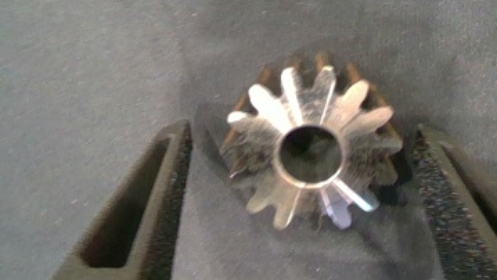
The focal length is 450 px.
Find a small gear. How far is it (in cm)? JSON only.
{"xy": [306, 150], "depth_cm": 12.3}
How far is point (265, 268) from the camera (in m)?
0.150
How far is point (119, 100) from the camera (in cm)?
13.3
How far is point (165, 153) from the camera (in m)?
0.109
